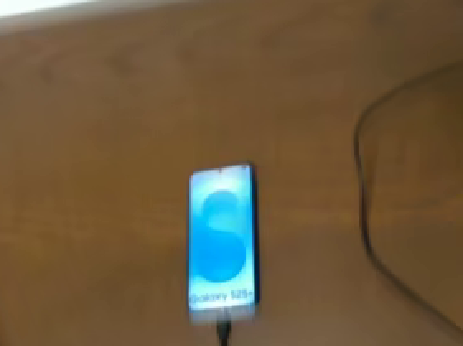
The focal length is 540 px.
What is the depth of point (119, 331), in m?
0.566
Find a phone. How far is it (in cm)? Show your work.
Pixel: (223, 229)
Opposite edges: (223, 168), (223, 318)
Span in pixels = 318 - 168 = 150 px
True span ≈ 16.2 cm
Depth = focal length · true span / span in pixels = 540 · 16.2 / 150 = 58.3 cm
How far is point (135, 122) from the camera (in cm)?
64.8
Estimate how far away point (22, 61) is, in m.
0.722
